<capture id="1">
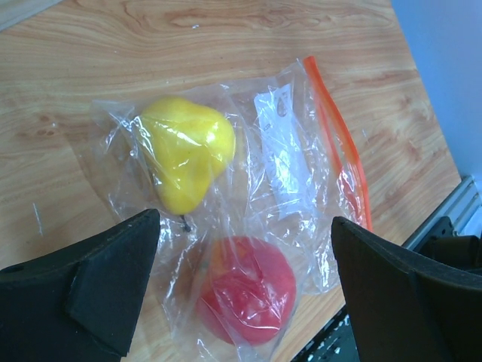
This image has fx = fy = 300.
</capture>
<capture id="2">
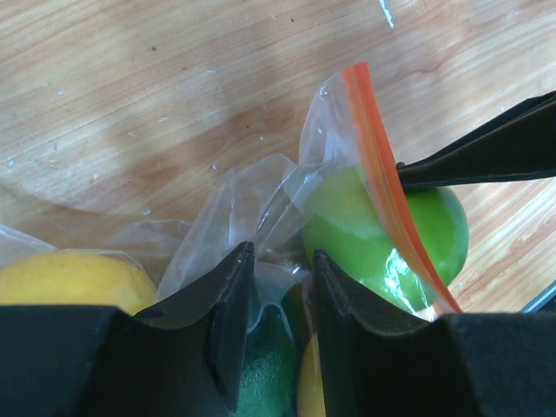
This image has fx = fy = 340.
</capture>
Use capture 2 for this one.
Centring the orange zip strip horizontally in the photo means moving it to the left.
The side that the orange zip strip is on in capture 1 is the right.
